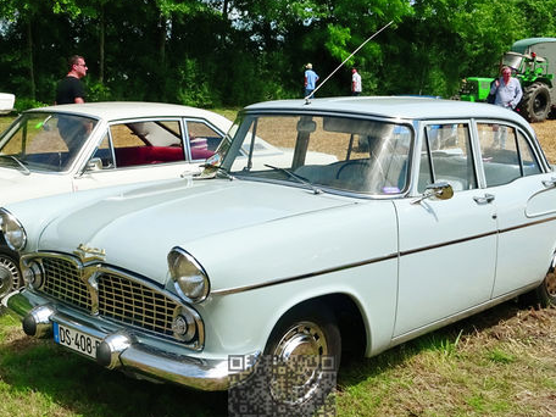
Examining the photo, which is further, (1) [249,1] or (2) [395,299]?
(1) [249,1]

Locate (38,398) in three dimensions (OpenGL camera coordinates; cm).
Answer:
(-132, -105, -380)

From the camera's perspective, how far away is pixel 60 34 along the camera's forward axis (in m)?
24.9

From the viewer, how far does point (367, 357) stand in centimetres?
399

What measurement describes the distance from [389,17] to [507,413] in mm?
27395

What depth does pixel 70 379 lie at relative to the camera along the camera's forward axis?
13.3 feet

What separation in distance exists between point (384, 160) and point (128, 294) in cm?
163

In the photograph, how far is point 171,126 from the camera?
6.20 meters

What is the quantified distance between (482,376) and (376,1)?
26.7m

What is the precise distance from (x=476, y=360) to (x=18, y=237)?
9.39ft

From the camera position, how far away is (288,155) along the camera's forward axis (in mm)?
4416

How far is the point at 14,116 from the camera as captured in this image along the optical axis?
21.6 m

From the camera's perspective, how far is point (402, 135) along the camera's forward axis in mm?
4005

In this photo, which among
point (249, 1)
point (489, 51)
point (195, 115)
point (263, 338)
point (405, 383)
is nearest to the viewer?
point (263, 338)

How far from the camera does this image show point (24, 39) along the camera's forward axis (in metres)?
24.4

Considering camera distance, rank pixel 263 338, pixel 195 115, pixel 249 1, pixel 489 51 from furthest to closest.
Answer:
pixel 489 51, pixel 249 1, pixel 195 115, pixel 263 338

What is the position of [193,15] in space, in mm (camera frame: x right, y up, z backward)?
(-3117, 7111, -25264)

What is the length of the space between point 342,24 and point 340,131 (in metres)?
26.6

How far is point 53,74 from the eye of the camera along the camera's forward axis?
80.3 ft

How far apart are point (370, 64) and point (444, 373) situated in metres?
28.0

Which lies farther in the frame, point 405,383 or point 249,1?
point 249,1

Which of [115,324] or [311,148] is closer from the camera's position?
[115,324]

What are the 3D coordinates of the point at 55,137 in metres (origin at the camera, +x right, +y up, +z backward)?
(-1.84, 0.59, -5.69)
